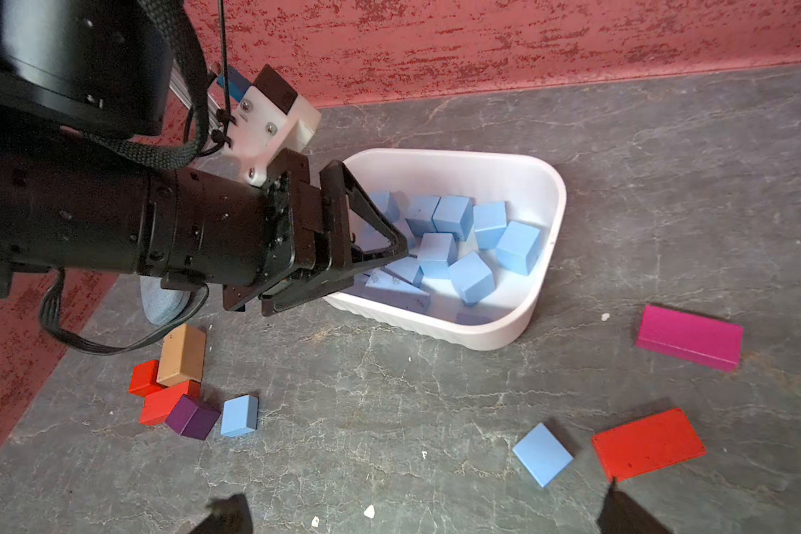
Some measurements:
Query: Would a gripper starting at the right edge of the image have less or more risk of hitting the red brick at [648, 442] than one at the left edge?
Result: more
Query: If columns are counted from the image's left edge, is the magenta brick at [691, 338]'s column number minus the flat blue block at [543, 455]'s positive or negative?
Result: positive
Query: Tapping the flat blue block at [543, 455] on its right edge sends it which way, away from the centre or toward the centre of the image?
Result: toward the centre
